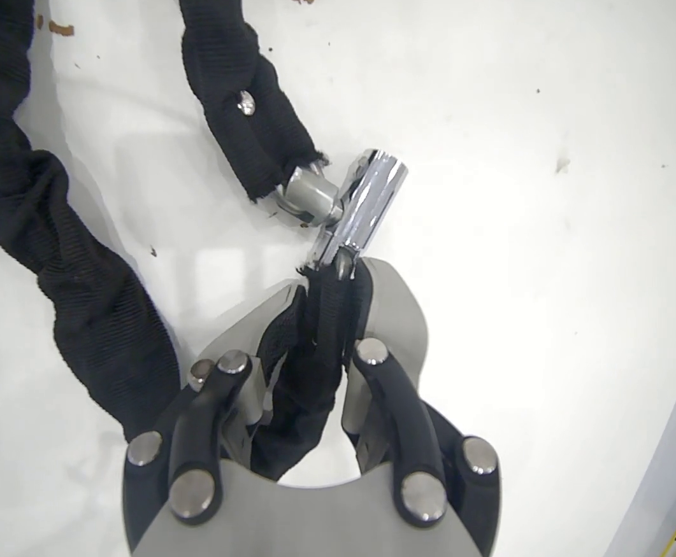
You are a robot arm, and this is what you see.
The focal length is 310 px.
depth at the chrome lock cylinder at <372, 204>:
11.3 cm
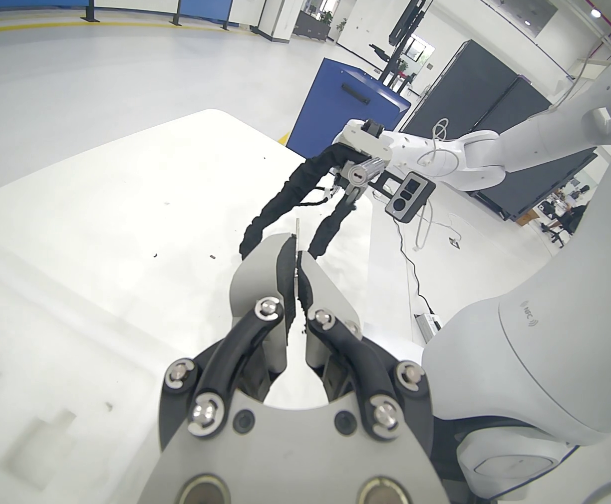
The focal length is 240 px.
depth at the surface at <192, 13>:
312.6 cm
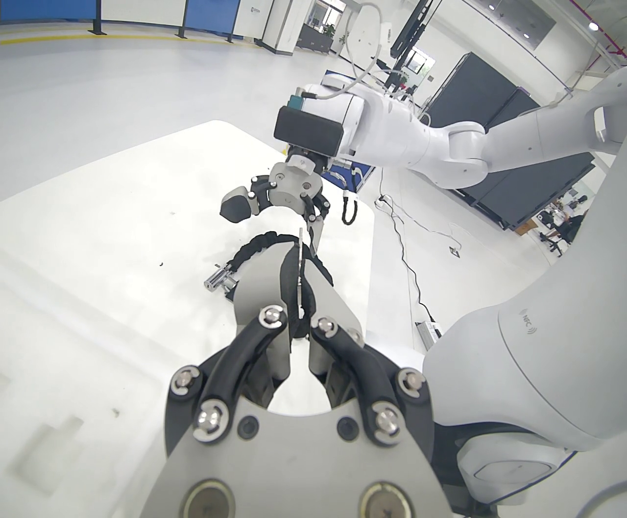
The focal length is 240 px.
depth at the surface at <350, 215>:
69.1 cm
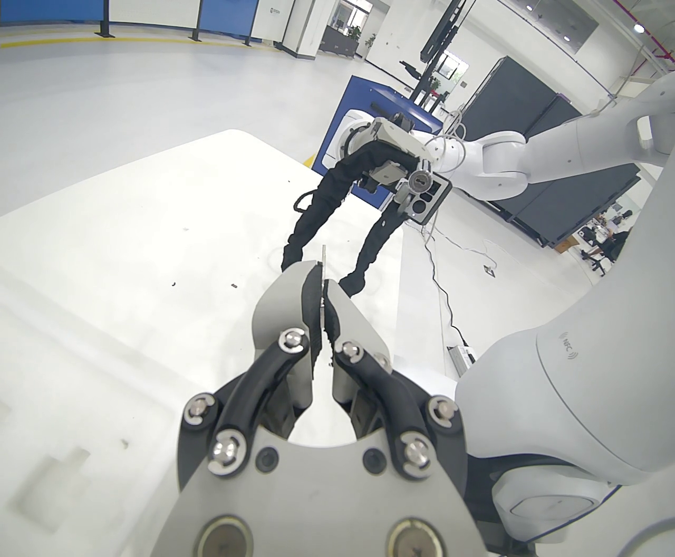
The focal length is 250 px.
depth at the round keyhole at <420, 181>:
21.0 cm
